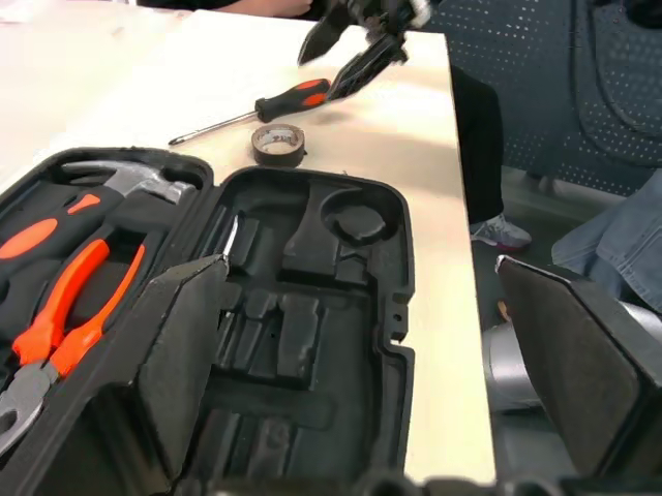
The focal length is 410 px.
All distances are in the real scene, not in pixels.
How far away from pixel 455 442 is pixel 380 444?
0.138 feet

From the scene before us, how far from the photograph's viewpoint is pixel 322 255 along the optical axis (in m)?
0.266

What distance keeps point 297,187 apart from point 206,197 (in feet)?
0.217

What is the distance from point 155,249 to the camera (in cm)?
25.4

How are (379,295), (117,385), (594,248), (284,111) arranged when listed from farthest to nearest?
1. (594,248)
2. (284,111)
3. (379,295)
4. (117,385)

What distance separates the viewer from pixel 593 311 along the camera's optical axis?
0.227 ft

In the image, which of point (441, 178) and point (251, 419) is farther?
point (441, 178)

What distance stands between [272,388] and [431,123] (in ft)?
1.003

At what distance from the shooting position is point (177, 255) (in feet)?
0.814

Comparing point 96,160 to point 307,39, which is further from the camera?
point 307,39

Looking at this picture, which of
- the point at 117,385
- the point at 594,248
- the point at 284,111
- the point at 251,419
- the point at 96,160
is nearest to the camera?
the point at 117,385

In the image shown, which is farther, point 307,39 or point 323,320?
point 307,39

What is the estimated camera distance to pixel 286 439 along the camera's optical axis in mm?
192

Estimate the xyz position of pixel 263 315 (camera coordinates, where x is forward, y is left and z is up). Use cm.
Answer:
(23.2, 3.9, -3.8)

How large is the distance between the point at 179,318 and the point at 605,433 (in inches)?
2.88

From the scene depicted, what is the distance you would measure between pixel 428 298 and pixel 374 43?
0.238 meters

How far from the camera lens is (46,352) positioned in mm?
206

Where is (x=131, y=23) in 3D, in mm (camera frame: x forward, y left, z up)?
(537, 267, 303)

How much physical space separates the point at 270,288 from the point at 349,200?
0.094 metres

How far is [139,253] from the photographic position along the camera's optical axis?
9.91 inches

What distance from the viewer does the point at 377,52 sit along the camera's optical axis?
0.361 meters

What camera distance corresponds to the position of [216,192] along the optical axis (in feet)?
0.942

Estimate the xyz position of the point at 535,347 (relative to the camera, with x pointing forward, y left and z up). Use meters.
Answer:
(0.087, -0.043, -0.021)
